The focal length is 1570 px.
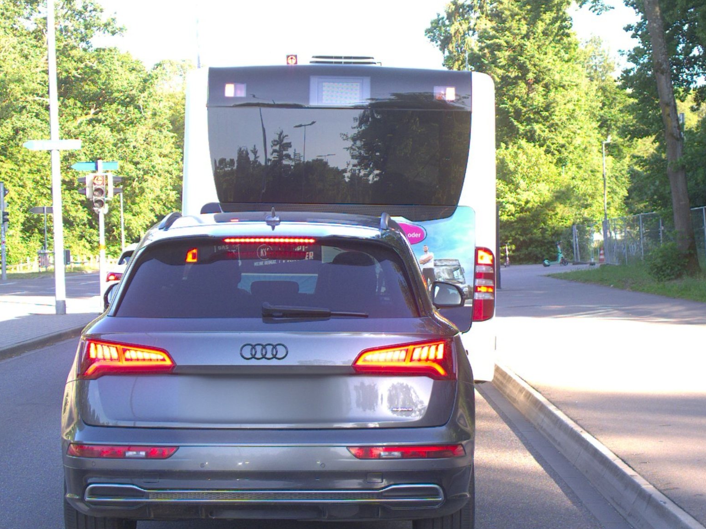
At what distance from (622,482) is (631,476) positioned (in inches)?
7.7

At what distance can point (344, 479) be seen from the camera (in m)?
6.56

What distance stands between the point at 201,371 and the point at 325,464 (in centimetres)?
65

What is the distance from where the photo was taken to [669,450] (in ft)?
32.8

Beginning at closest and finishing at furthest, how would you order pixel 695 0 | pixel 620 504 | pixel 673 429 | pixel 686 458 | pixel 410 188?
pixel 620 504 < pixel 686 458 < pixel 673 429 < pixel 410 188 < pixel 695 0

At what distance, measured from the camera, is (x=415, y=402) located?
261 inches

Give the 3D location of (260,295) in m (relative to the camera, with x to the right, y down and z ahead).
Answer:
(-0.39, 0.13, 6.66)

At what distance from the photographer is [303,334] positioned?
6.60m

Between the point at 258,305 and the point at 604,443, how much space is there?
4511 mm

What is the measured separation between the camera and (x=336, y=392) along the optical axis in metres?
6.47

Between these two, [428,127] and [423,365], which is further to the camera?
[428,127]

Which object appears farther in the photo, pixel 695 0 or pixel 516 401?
pixel 695 0

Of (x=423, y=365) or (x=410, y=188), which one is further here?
(x=410, y=188)

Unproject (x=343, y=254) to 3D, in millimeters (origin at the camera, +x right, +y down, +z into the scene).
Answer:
(-43, -44, 6981)

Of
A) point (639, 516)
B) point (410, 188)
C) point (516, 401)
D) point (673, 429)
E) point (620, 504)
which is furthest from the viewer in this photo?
point (516, 401)

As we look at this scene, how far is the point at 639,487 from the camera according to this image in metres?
8.86

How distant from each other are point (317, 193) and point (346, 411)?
5846mm

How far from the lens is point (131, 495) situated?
658cm

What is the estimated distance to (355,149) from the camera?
12.4 metres

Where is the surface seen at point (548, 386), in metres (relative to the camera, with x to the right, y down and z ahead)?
(1.80, 1.11, 14.39)

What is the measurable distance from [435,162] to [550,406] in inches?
88.7

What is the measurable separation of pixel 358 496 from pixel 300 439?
34 centimetres

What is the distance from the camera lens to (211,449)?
6495 mm
